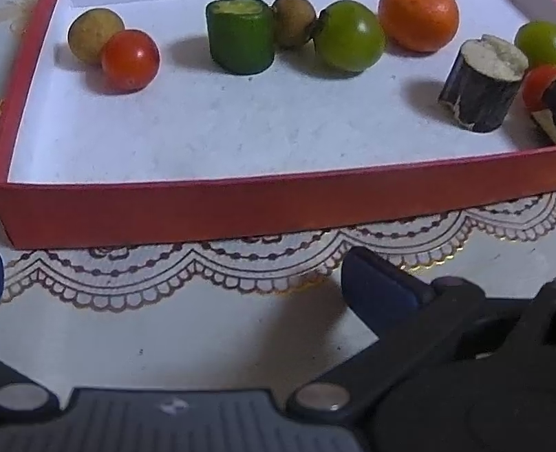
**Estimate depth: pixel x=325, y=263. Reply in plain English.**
The z-distance from the camera to pixel x=325, y=263 is 6.8 inches.

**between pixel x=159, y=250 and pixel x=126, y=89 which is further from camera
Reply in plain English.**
Comparing pixel x=159, y=250 with pixel x=126, y=89, the object at greater depth is pixel x=126, y=89.

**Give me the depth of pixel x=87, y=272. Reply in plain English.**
The camera is separated from pixel x=87, y=272 by 6.3 inches.

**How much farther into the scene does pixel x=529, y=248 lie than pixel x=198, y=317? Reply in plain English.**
Along the optical axis, pixel x=529, y=248 lies beyond pixel x=198, y=317 by 1.1 inches.

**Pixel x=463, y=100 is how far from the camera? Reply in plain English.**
Judging by eye, pixel x=463, y=100 is 8.5 inches from the camera.

